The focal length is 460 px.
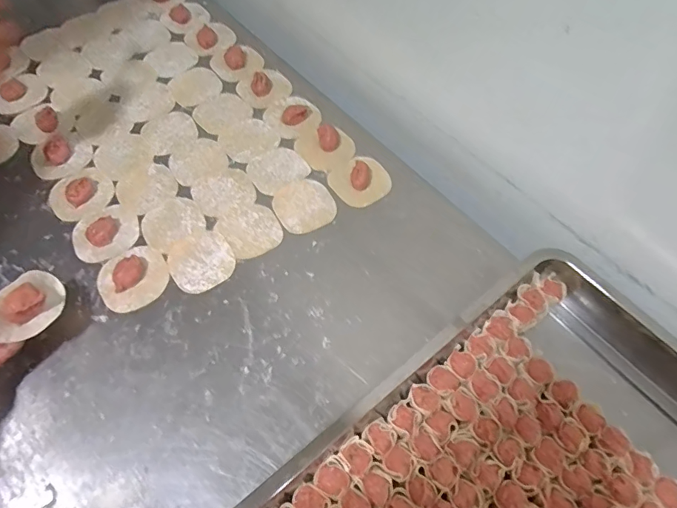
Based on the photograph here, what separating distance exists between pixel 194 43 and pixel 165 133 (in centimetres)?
20.2

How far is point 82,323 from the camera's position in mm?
531

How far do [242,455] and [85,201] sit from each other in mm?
386

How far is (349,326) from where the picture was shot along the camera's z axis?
53.3 centimetres

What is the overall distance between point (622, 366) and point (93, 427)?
1.940 ft

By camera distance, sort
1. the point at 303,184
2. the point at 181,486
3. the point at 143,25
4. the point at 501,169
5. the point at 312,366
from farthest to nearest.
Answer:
the point at 143,25, the point at 303,184, the point at 501,169, the point at 312,366, the point at 181,486

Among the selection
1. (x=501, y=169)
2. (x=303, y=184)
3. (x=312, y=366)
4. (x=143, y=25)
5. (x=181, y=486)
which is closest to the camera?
(x=181, y=486)

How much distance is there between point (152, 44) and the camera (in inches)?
29.44

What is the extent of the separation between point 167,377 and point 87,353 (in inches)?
3.68

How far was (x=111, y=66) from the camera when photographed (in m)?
0.734

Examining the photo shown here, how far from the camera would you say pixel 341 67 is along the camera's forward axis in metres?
0.689

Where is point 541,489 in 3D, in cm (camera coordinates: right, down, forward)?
(19.0, 22.0, 43.2)

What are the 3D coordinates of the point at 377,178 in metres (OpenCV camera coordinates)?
(0.053, -0.104, 0.633)

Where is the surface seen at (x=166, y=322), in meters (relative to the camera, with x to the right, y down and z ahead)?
(-0.198, 0.079, 0.530)

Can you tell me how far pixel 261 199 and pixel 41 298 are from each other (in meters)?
0.276

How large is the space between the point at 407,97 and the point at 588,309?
366mm

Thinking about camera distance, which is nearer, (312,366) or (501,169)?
(312,366)

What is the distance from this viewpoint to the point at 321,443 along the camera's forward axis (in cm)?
42.9

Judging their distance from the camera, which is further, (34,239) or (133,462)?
(34,239)

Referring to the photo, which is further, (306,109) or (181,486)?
(306,109)

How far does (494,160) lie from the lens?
572mm

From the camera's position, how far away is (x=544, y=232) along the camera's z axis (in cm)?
57.1

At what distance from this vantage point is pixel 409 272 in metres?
0.565
